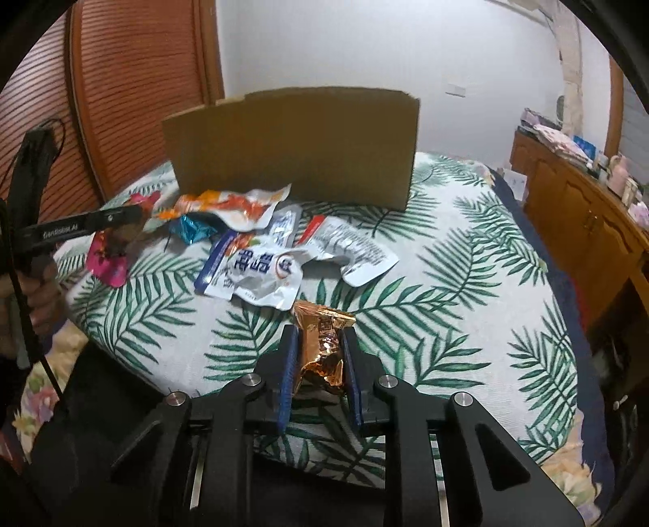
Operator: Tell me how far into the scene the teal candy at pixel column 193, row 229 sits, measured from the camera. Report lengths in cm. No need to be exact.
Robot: 23 centimetres
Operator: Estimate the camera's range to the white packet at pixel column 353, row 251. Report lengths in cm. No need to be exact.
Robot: 18 centimetres
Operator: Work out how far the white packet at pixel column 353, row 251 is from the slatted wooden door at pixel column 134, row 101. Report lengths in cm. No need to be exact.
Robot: 104 centimetres
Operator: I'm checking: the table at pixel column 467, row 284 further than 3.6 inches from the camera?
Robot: yes
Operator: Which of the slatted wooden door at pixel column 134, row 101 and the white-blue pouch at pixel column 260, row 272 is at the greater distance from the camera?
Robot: the slatted wooden door
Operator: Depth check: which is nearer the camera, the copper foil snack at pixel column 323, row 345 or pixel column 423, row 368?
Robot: the copper foil snack at pixel column 323, row 345
